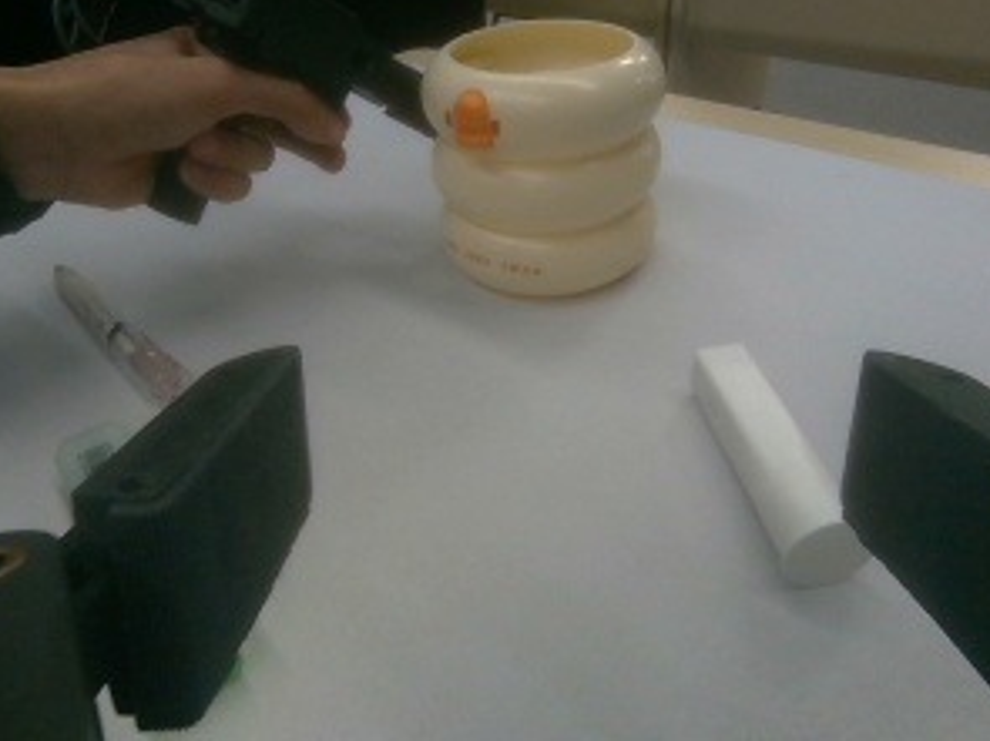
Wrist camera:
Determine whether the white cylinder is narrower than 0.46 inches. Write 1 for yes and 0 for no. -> 0
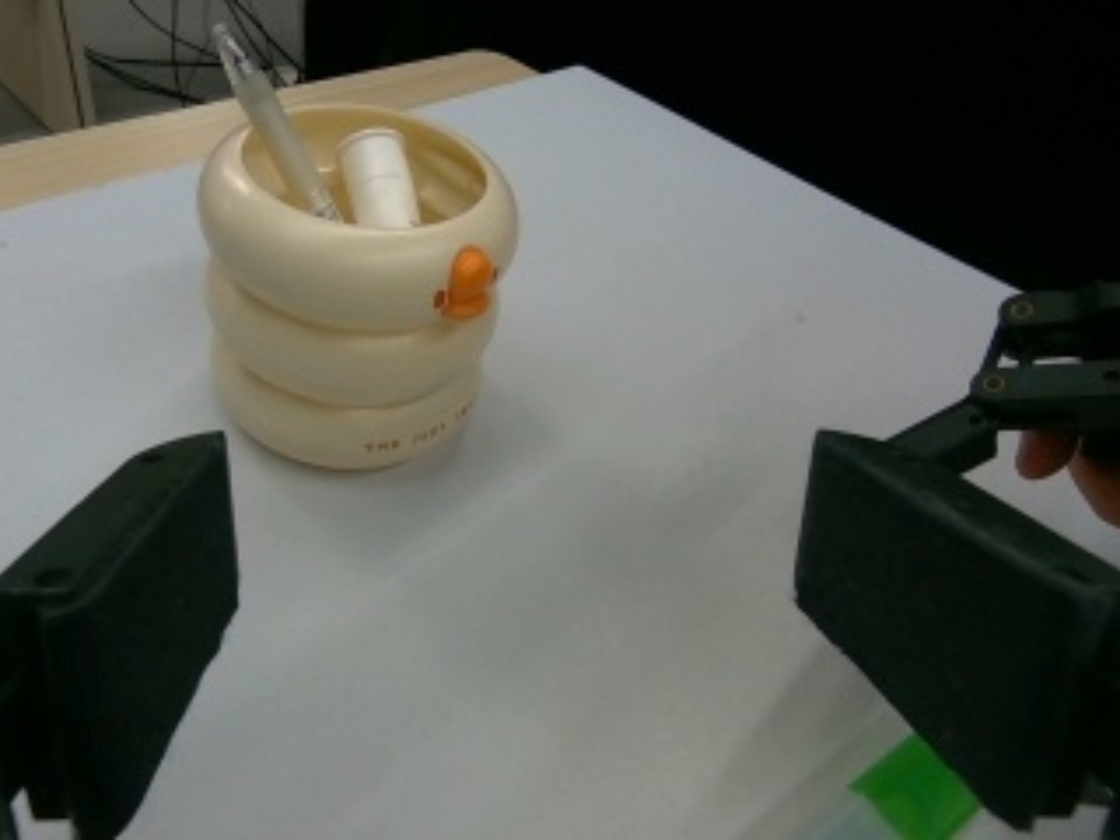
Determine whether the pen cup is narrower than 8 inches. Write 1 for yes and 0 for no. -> 1
